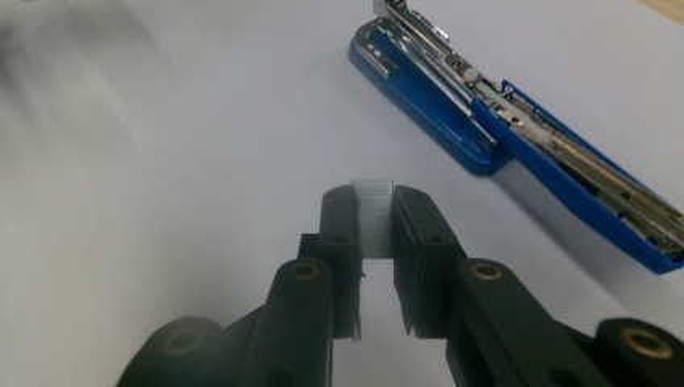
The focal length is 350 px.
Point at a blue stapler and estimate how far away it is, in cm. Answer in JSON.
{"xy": [487, 123], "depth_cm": 18.8}
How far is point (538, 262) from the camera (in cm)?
17.8
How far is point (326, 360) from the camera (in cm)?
5.0
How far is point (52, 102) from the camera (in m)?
0.248
